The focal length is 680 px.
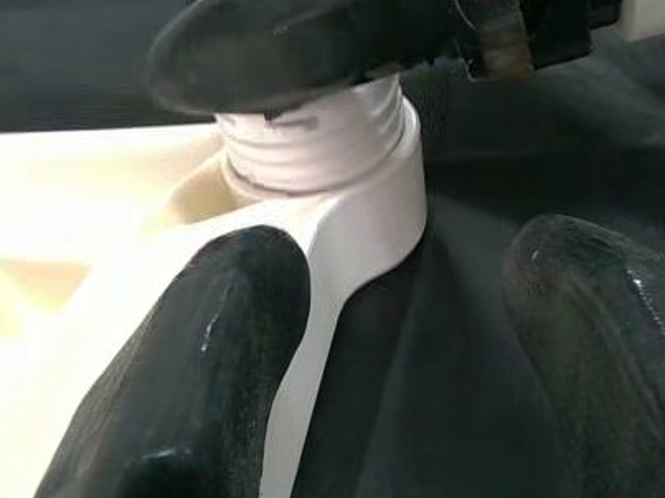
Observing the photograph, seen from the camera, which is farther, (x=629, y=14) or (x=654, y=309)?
(x=629, y=14)

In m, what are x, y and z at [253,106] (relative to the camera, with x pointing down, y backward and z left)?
(-0.032, -0.148, 0.018)

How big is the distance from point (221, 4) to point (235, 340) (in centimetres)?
9.0

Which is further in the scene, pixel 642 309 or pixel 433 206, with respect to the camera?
pixel 433 206

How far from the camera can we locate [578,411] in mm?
74

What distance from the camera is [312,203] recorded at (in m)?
0.189

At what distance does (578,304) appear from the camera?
2.91 inches

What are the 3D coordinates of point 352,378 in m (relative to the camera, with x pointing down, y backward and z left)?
(0.038, -0.199, -0.006)

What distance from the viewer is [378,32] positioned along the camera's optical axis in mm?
127

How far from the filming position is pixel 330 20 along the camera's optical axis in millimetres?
125

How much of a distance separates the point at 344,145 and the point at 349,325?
6.0cm

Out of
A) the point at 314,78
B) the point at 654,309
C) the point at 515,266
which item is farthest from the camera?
the point at 314,78

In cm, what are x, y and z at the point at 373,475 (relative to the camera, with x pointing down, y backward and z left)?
(5.9, -17.7, -1.1)

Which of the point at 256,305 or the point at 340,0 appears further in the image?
the point at 340,0

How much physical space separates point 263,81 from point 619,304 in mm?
92

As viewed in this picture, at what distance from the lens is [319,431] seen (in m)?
0.190

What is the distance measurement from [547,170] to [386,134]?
0.254ft

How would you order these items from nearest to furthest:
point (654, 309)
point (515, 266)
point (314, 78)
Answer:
point (654, 309) → point (515, 266) → point (314, 78)

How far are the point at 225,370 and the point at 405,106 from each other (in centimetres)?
15.1

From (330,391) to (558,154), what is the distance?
0.120 meters

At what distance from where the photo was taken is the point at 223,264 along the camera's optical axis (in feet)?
0.264

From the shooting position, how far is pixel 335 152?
0.597 ft

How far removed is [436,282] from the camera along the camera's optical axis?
21.8 cm
